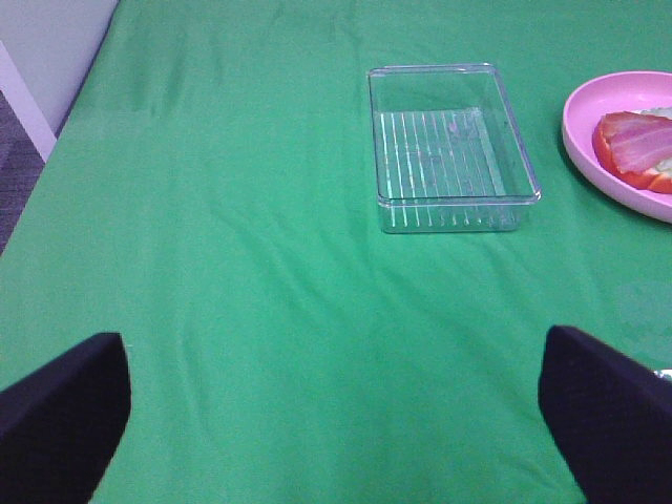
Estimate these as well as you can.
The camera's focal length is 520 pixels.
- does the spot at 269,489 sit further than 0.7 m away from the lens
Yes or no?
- no
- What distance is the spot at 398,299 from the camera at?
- 0.417 m
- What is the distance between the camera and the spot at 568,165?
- 0.512 m
